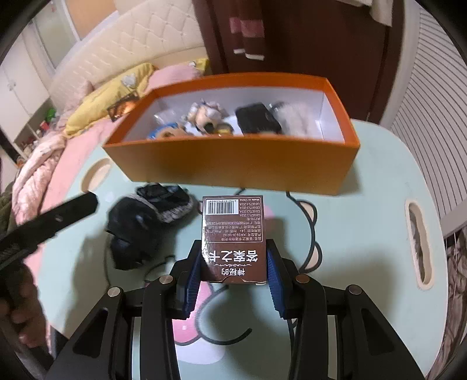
As the crow flies, the orange cardboard container at pixel [317, 165] to the brown card box at pixel [234, 240] is 83 millimeters.
Between the yellow pillow at pixel [93, 108] and the phone at pixel [253, 117], the distance is 817 millimeters.
For the brown card box at pixel [234, 240], the width is 38 millimeters.
From where the picture was taken, the phone is about 188 millimeters away.
